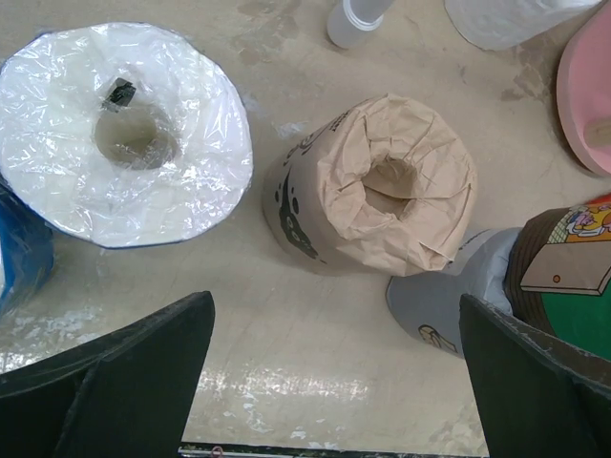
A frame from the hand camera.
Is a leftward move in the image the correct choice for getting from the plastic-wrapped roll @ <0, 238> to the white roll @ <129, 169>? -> no
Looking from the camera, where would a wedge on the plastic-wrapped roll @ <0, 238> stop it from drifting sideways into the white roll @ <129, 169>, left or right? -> right
